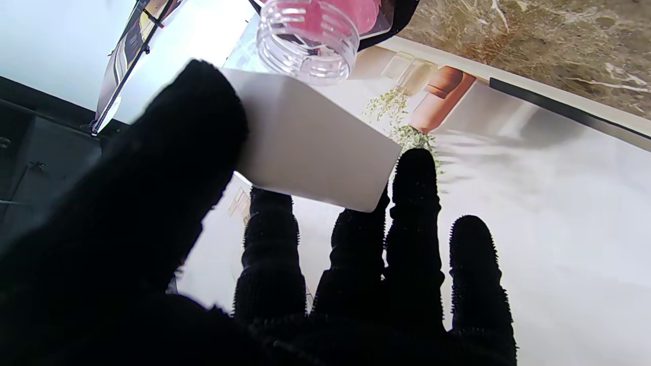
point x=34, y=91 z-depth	2942 mm
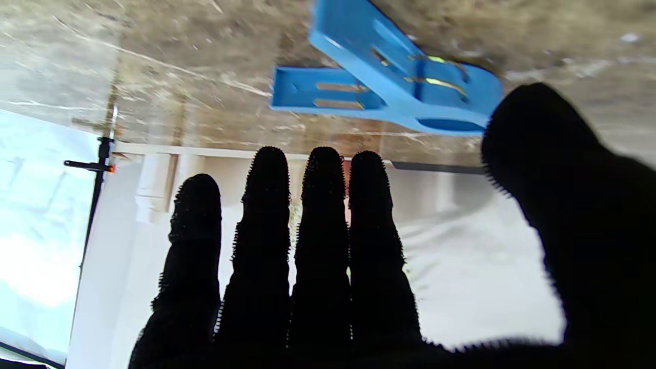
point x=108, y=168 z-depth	774 mm
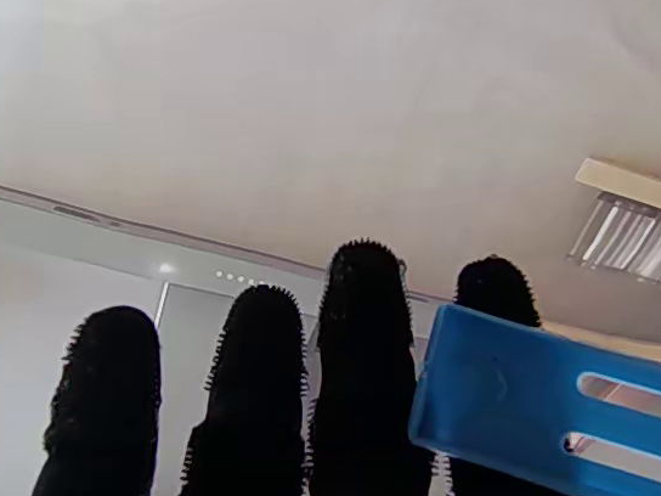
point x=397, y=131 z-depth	625 mm
